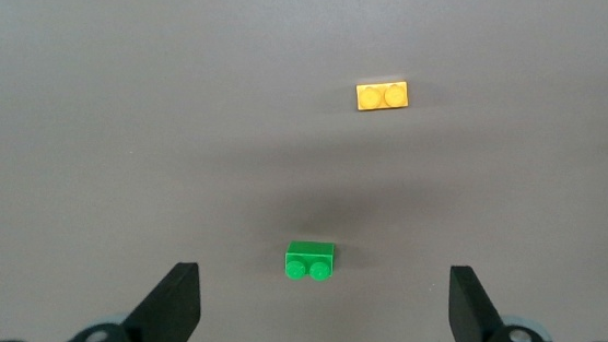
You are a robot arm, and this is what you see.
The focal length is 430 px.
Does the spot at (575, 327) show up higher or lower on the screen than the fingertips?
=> In the picture, the spot at (575, 327) appears lower than the fingertips.
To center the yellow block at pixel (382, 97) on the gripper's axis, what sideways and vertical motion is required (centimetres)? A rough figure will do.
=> Move the gripper 5 centimetres right and 5 centimetres up.
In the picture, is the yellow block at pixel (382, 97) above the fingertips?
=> Yes.
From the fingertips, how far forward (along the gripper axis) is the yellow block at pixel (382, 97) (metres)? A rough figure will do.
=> 0.37 metres from the fingertips.
